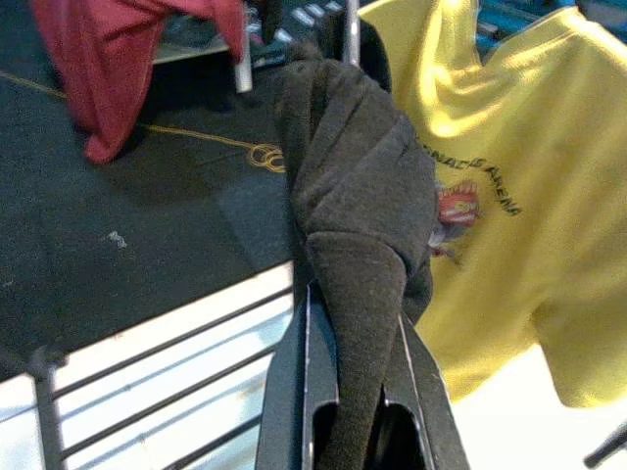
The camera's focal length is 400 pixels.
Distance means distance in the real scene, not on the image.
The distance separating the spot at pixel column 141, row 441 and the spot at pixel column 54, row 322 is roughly 33.7 cm.
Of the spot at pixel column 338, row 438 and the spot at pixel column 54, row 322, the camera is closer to the spot at pixel column 338, row 438.
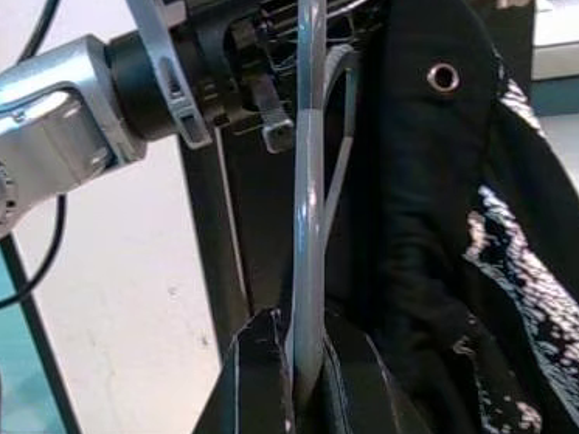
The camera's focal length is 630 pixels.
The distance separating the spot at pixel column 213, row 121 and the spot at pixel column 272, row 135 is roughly 2.5 cm.
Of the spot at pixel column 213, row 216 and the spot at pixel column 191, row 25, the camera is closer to the spot at pixel column 191, row 25.
